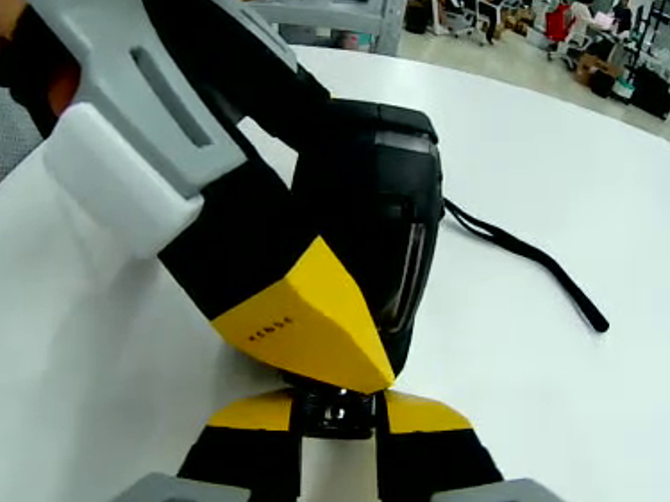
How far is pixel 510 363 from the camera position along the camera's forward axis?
0.153 m

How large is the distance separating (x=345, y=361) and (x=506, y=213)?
186mm

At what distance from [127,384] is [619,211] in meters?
0.355

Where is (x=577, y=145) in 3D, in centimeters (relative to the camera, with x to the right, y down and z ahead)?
(26.0, -10.7, 33.3)

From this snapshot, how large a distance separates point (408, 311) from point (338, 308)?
0.121 feet

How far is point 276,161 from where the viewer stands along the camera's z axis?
242 millimetres

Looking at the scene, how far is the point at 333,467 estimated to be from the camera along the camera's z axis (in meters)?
0.118

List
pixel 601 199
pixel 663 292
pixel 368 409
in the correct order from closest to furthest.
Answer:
pixel 368 409
pixel 663 292
pixel 601 199

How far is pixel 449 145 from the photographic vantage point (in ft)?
0.926

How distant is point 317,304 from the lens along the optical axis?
0.076 meters

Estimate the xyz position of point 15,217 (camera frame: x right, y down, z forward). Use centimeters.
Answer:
(-20.1, -1.6, 17.4)

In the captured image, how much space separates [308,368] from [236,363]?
66 mm

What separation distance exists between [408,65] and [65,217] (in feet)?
1.324

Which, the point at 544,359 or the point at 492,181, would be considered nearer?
the point at 544,359

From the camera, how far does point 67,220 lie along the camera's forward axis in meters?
0.180

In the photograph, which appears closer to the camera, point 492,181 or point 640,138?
point 492,181

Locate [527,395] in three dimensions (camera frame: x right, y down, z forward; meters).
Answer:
(0.083, 0.065, 0.141)

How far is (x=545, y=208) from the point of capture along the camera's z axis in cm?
24.1

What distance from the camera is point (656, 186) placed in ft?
1.000

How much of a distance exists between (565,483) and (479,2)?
15.934 feet

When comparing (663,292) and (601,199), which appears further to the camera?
(601,199)

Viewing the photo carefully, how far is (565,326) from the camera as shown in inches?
6.66

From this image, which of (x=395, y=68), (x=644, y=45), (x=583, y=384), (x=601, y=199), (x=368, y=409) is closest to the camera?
(x=368, y=409)
